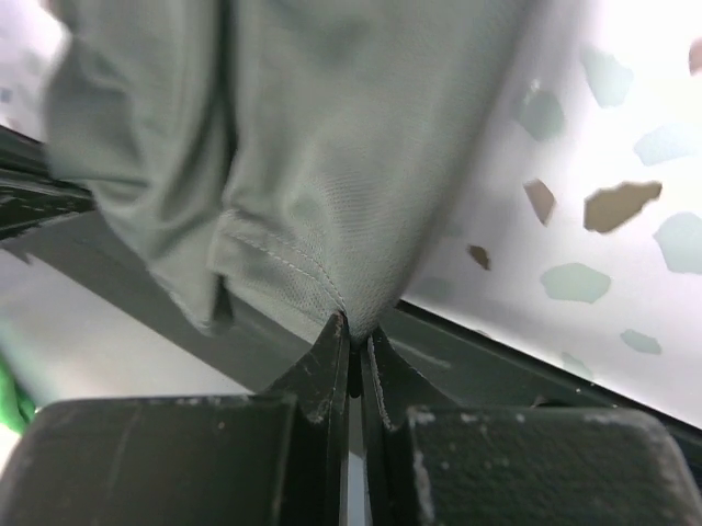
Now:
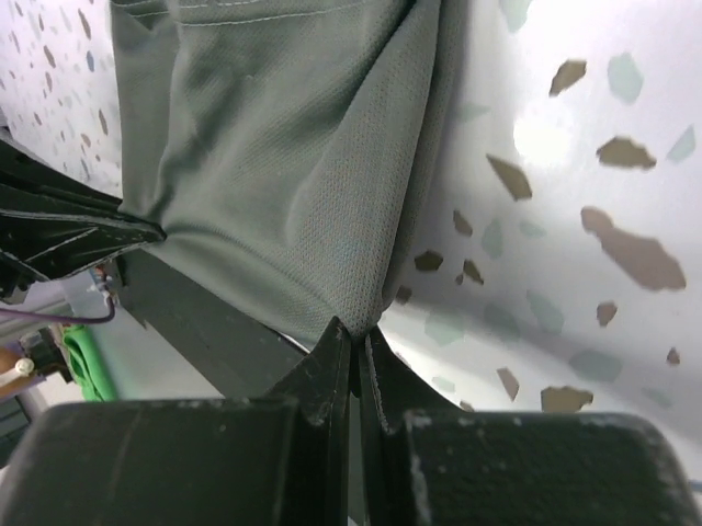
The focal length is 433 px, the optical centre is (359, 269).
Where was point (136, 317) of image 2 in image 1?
[11, 251]
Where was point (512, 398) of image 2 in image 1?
[544, 220]
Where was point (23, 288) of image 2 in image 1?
out of view
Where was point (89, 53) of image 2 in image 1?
out of view
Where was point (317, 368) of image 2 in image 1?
on the gripper
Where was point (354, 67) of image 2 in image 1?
out of view
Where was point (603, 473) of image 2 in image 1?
on the gripper
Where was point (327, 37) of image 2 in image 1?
out of view
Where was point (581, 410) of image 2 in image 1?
on the gripper
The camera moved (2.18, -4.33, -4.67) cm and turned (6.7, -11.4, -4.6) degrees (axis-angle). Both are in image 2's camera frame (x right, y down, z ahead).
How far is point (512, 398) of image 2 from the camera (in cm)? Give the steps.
In image 1: (544, 220)
Lens distortion: small
Corrected for the turn = (544, 220) rotated by (-6.7, 11.4, 4.6) degrees = (657, 289)
Disparity in x = 657 - 512 = 145 px
Pixels from centre = 657 - 359 = 298 px
Depth = (focal length * move right - pixels from centre * move ahead) / disparity = (433 * 2.18 - 298 * (-4.67)) / 145 = (943.94 - (-1391.66)) / 145 = 2335.6 / 145 = 16.1 cm
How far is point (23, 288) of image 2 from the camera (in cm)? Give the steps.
In image 1: out of view, so can't triangulate
Depth: about 26.3 cm
